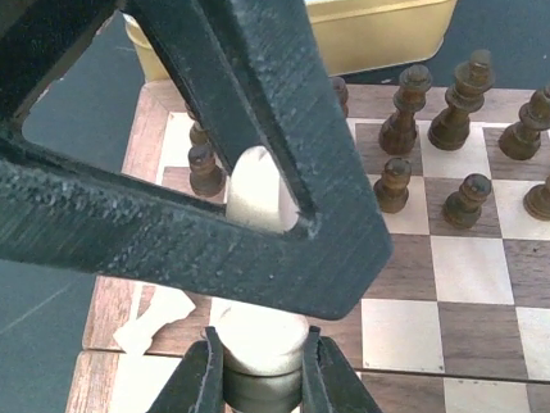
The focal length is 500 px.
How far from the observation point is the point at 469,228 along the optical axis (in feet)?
0.733

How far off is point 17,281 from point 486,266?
0.217 metres

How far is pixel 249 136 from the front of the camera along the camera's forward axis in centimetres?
10.0

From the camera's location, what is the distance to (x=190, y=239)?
60 mm

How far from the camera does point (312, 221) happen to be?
7.1 centimetres

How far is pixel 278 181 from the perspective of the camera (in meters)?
0.074

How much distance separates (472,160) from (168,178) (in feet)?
0.471

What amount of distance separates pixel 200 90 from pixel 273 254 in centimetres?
4.5

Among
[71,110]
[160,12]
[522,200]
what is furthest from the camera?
[71,110]

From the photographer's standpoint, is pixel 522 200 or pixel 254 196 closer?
pixel 254 196

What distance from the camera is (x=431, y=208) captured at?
0.750 ft

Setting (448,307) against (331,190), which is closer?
(331,190)

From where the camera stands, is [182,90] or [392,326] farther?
[392,326]

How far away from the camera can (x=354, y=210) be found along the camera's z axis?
72mm

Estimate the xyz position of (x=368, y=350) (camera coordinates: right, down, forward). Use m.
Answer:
(0.036, 0.056, 0.200)

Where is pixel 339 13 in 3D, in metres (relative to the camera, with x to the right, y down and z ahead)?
(0.032, -0.098, 0.254)

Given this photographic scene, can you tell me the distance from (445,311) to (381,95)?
11.3 centimetres

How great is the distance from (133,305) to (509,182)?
0.578ft

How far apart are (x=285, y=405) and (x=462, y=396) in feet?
0.423

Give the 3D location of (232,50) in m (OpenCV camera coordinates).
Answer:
(-0.005, -0.020, 0.063)

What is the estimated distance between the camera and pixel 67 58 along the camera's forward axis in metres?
0.091

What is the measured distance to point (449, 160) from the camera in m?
0.240

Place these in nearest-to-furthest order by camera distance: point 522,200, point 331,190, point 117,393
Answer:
point 331,190 → point 117,393 → point 522,200
